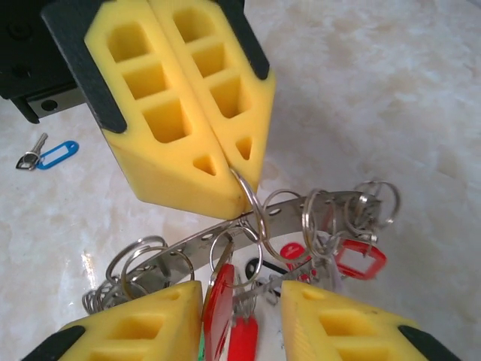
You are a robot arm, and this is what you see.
Input: Is the straight-line separation between the red-tagged key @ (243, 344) and the gripper's fingertips more than 10 centimeters?
Output: Yes.
Input: The blue tag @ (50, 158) is the goal: which vertical direction on screen gets the red-tagged key there?
Output: Up.
Input: hey, in this photo is the red-tagged key on the left or right side of the blue tag?
Output: Right.
Input: What depth direction, closer to the camera or farther from it, takes the red-tagged key to the blue tag?
Output: Farther.
